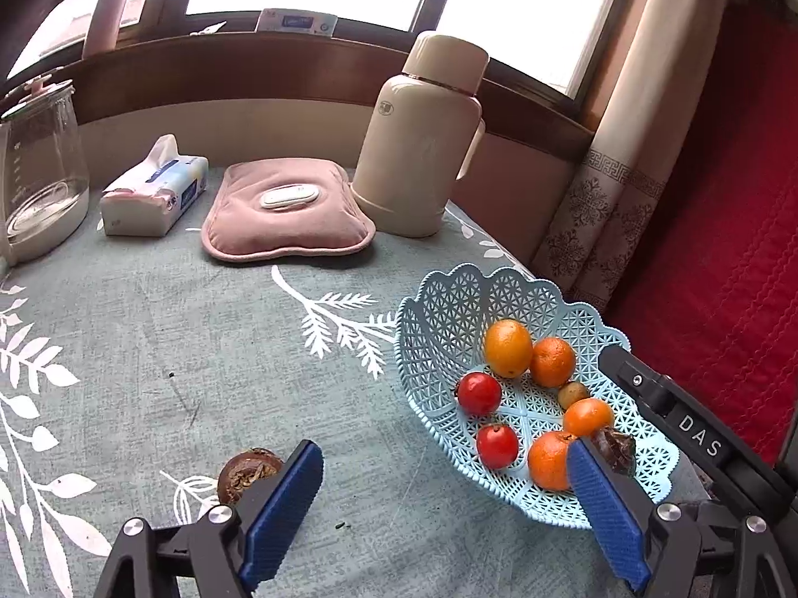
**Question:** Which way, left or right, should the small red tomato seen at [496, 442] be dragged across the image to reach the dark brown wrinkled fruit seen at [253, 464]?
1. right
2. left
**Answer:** 2

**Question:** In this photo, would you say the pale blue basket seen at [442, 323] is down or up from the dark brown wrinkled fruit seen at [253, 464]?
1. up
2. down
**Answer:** 1

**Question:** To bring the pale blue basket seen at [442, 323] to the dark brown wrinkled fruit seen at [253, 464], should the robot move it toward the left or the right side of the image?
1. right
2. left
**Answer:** 2

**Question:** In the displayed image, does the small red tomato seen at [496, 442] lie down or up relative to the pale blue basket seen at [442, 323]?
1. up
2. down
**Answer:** 2

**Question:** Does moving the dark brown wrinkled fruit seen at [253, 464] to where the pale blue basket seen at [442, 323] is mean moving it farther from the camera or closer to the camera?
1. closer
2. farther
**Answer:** 2

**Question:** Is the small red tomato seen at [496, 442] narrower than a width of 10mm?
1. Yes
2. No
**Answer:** 2

